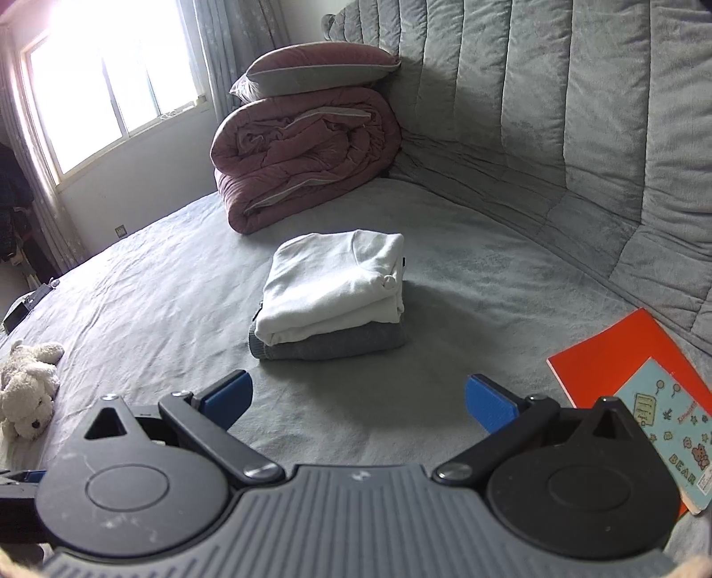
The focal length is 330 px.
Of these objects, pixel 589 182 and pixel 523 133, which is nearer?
pixel 589 182

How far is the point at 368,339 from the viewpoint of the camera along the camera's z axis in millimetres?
380

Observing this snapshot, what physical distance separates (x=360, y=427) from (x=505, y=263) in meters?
0.30

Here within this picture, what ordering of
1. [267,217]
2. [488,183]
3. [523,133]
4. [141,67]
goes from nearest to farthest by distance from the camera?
[523,133], [488,183], [267,217], [141,67]

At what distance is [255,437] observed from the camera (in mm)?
329

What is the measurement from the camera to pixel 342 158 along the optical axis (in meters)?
0.83

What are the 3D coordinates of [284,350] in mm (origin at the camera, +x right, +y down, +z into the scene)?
(-93, 69, 404)

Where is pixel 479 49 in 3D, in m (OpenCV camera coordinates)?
(0.234, -0.478, 0.480)

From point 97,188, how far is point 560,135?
107.98 inches

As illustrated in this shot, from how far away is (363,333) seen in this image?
14.94 inches

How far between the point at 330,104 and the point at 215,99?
1.57m

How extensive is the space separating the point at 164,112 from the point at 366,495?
2774 millimetres

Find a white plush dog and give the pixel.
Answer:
[26, 391]

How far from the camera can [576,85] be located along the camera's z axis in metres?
0.33

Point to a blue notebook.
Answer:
(667, 427)

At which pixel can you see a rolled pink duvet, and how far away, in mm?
(307,151), 807 mm

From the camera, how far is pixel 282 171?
2.572ft

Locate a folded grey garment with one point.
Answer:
[338, 345]

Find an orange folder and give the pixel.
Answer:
(623, 351)

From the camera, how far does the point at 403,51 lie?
709 mm

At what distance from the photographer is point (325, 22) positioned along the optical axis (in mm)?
1076

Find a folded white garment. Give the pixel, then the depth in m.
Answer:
(333,280), 0.381 m

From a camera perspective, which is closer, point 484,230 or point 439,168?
point 484,230
